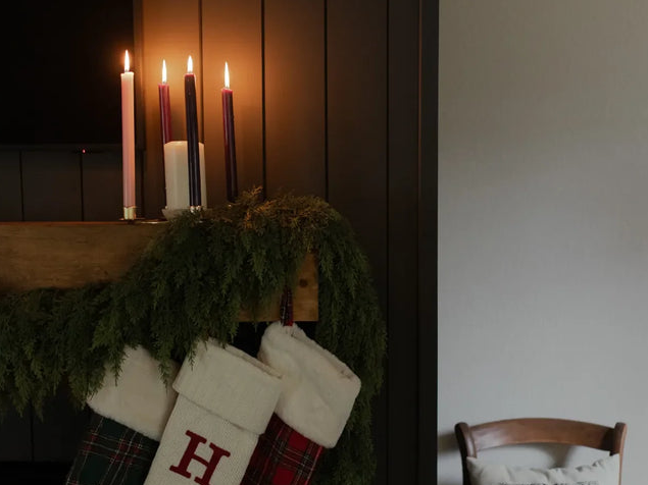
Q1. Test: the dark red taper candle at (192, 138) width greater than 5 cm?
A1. no

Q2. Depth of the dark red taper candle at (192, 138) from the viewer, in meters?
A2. 1.885 m

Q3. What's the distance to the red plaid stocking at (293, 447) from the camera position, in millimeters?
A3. 1894 mm

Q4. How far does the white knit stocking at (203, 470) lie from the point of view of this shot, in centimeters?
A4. 185.2 cm

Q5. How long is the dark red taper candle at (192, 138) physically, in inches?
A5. 10.9 in

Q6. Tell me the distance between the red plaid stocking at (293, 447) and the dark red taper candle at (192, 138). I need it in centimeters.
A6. 60.8 cm

